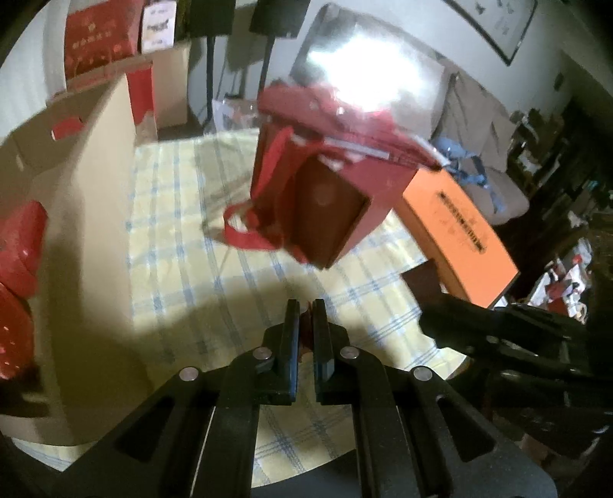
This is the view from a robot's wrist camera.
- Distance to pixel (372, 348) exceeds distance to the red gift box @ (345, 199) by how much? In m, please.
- 0.027 metres
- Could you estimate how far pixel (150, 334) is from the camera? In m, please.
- 0.154 metres
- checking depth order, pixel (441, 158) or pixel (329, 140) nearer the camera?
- pixel (329, 140)
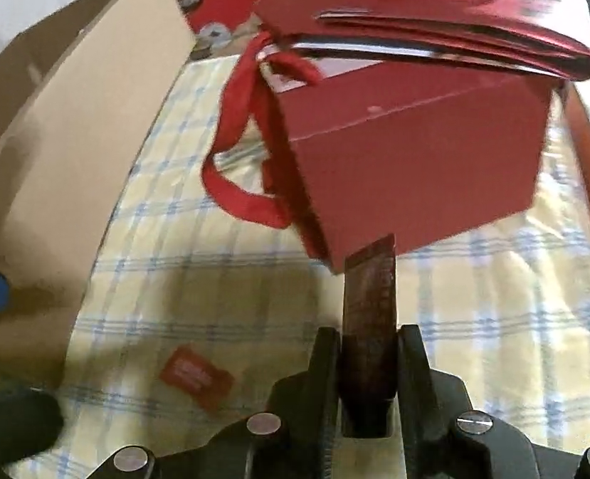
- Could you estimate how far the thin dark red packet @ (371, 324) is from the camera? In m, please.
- 0.117 metres
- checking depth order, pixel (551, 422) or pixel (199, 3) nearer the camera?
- pixel (551, 422)
